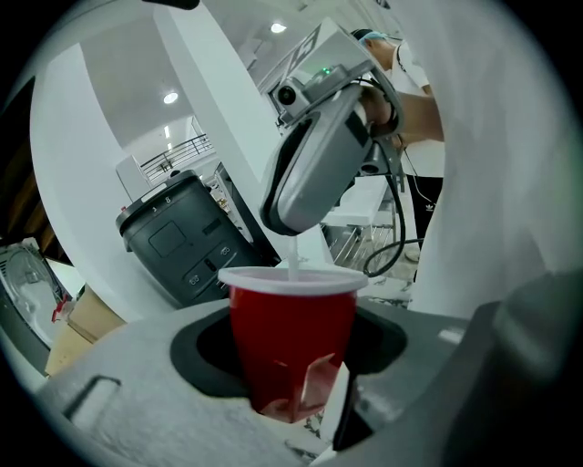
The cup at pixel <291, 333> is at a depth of 2.0 in.
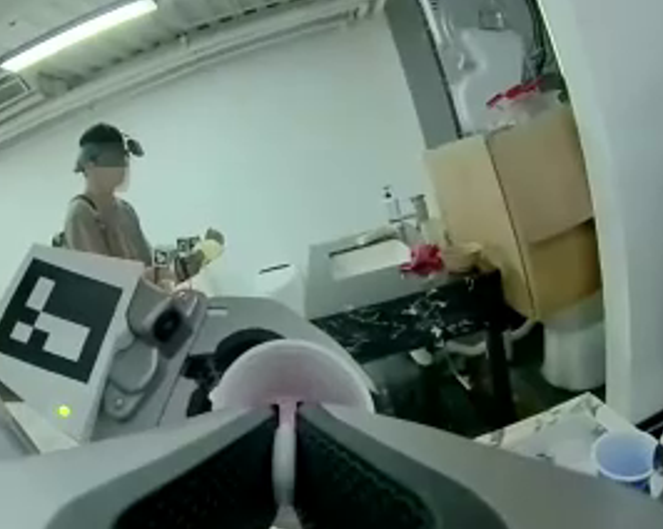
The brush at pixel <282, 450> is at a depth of 4.1 in.
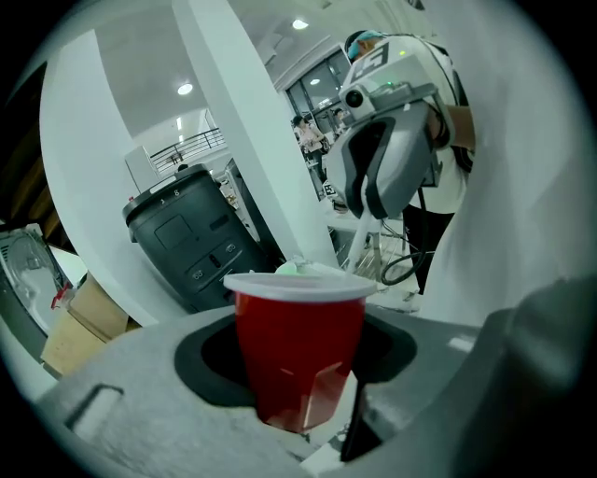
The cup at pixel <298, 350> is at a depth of 2.0 in.
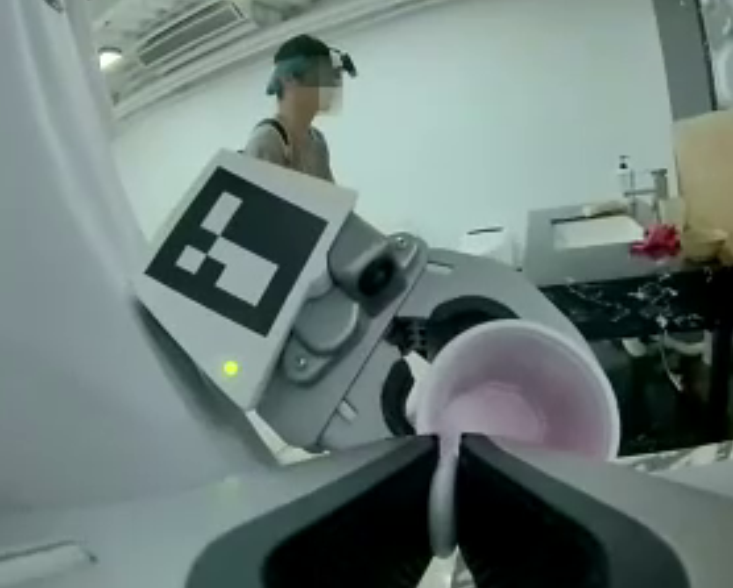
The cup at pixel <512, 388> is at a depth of 6.3 in.
